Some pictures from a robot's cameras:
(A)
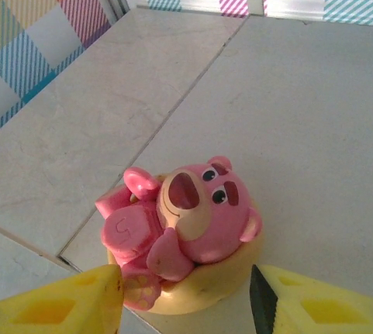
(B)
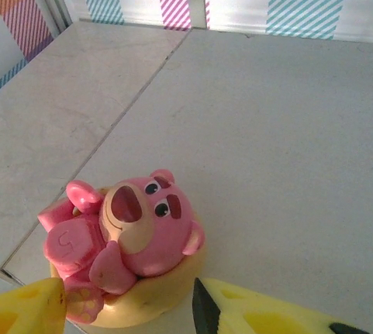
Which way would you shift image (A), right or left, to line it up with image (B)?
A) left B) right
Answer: A) left
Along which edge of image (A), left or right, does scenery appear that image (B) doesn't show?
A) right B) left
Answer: B) left
